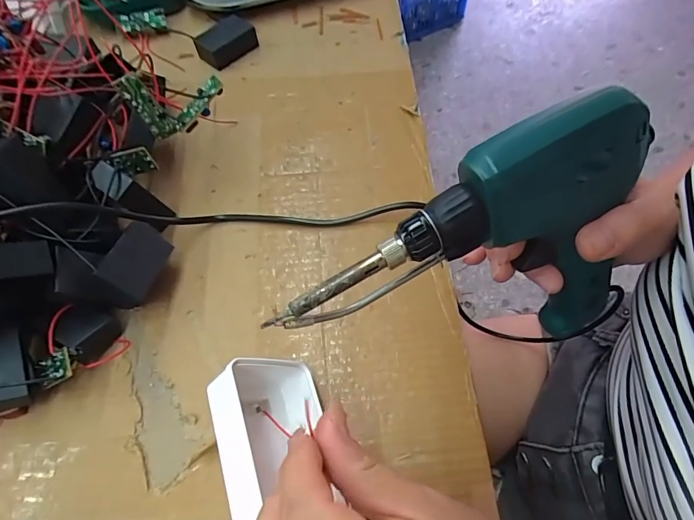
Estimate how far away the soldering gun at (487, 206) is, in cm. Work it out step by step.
Edge pixels: (263, 327), (648, 109)
Actual span ≈ 23.3 cm
Span in the image = √((648 − 263)² + (327 − 109)²) = 442 px
Focal length ≈ 420 px
Distance = focal length × actual span ÷ span in the image = 420 × 23.3 ÷ 442 = 22.1 cm
